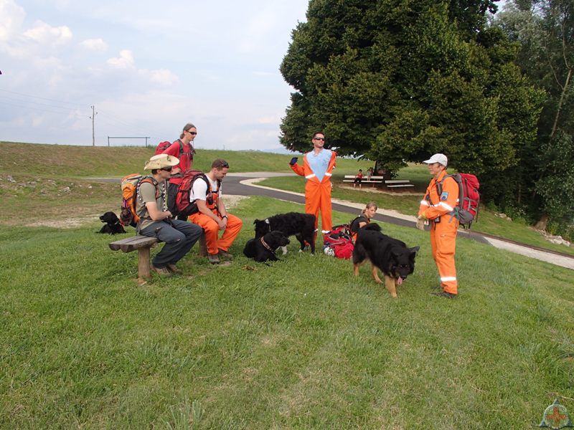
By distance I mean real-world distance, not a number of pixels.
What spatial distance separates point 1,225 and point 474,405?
38.2 ft

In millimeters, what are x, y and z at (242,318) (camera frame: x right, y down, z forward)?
(-529, 1223, 4039)

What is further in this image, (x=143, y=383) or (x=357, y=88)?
(x=357, y=88)

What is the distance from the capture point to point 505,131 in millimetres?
17922

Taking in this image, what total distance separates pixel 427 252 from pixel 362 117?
13119 millimetres

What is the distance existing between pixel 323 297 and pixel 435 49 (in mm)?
16681

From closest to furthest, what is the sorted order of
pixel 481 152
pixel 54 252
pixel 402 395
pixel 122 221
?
pixel 402 395 < pixel 122 221 < pixel 54 252 < pixel 481 152

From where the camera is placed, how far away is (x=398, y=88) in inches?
756

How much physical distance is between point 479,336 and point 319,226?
6489 millimetres

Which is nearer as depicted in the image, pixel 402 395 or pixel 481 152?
pixel 402 395

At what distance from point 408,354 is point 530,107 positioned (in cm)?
1991

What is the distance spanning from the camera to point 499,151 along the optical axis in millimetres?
17656

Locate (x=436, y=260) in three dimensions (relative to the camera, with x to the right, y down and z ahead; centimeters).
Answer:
(236, 72, 539)

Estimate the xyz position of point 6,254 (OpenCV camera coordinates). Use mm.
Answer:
(-4733, 671, 5770)

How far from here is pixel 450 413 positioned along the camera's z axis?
2.86m

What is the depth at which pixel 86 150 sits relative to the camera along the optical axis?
30344 millimetres

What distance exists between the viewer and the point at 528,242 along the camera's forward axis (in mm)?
15070

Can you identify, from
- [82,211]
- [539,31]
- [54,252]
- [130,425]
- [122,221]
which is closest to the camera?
[130,425]

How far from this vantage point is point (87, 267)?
17.0 feet

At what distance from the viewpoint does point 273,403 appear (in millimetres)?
2789

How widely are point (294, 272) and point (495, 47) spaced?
20271mm

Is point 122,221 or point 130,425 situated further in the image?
point 122,221

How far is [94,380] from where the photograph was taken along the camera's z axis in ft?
9.36
